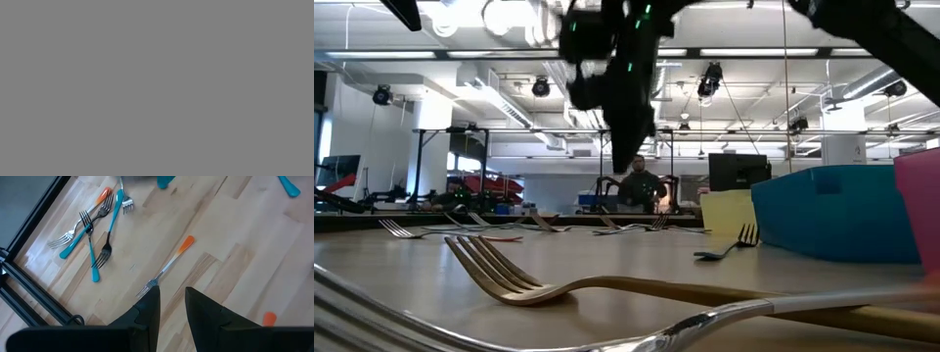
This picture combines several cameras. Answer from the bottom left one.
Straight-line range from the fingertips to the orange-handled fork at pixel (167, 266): 228 mm.
